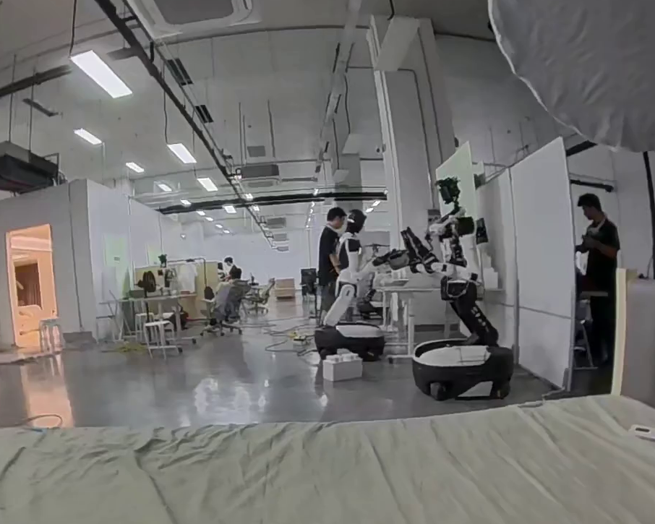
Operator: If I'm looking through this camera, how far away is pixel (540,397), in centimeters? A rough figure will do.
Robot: The depth is 263 cm.
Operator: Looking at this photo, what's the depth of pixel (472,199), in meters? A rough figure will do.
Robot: It's about 3.99 m away.
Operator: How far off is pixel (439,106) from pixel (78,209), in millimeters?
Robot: Roughly 6288 mm.
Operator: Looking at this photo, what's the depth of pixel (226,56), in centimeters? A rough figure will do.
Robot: Estimated at 650 cm.
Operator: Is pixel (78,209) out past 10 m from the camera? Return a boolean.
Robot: false
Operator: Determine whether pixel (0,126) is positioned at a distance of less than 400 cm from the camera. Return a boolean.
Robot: false
